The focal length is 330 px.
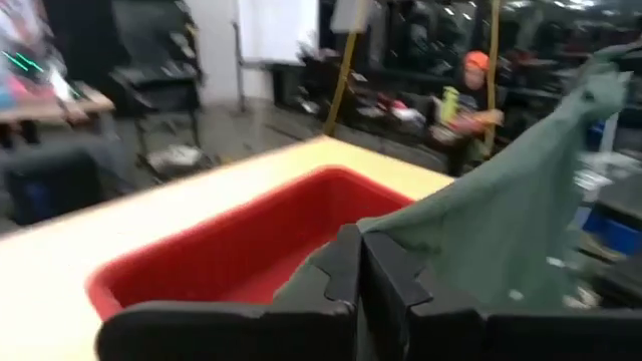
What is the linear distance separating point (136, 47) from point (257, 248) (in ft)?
9.122

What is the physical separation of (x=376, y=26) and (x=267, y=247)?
4.218 meters

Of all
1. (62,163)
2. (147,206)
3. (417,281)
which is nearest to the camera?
(417,281)

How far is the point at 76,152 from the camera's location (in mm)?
2280

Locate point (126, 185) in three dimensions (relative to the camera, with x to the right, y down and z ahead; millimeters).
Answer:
(-1688, 11, 2763)

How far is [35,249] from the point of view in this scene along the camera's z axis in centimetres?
83.3

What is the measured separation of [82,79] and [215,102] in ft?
5.358

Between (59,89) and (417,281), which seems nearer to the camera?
(417,281)

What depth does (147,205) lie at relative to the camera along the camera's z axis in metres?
1.033

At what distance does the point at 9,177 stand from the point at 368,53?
3882 millimetres

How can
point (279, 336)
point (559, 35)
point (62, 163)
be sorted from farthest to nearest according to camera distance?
point (559, 35) > point (62, 163) > point (279, 336)

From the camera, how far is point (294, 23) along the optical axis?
4.071 metres

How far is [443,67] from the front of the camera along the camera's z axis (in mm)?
3877

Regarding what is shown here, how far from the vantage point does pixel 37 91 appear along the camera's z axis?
2.370m

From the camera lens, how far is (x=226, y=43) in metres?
3.972

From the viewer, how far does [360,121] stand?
282.7 centimetres

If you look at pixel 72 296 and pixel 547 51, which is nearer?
pixel 72 296

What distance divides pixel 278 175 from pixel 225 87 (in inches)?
130.29

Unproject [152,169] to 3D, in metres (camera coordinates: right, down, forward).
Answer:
(-1.629, -0.131, 3.080)

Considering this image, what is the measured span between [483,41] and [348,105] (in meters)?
1.848

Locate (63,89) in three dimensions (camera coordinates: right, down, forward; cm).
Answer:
(-196.5, -71.0, 242.5)

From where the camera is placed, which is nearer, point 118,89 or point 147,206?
point 147,206

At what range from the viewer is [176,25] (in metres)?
2.797
